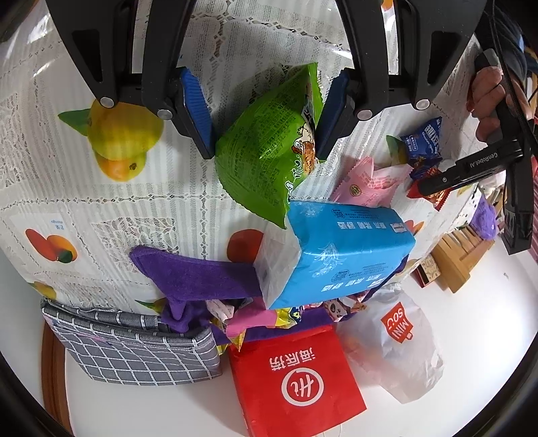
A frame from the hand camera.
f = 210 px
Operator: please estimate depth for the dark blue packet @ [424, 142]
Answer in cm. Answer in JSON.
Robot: {"value_cm": 13.9}
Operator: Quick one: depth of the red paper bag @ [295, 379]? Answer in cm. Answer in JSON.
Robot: {"value_cm": 28.6}
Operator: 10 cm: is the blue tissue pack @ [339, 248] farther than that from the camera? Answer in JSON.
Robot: {"value": true}
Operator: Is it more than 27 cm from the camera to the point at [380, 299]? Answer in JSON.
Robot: {"value": true}
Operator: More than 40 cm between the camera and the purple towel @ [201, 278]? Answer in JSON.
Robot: {"value": false}
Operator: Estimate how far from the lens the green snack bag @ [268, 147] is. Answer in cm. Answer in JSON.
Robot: {"value_cm": 8.8}
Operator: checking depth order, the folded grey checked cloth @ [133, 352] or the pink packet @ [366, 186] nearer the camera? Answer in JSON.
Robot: {"value": "pink packet"}
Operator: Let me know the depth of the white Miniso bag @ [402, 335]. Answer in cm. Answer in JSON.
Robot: {"value_cm": 33.6}
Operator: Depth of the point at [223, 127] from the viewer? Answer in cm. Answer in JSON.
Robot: {"value_cm": 11.6}
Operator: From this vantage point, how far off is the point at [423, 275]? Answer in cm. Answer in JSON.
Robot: {"value_cm": 65.7}
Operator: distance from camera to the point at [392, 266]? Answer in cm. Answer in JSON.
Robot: {"value_cm": 18.8}
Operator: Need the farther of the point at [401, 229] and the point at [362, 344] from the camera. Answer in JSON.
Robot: {"value": "point at [362, 344]"}
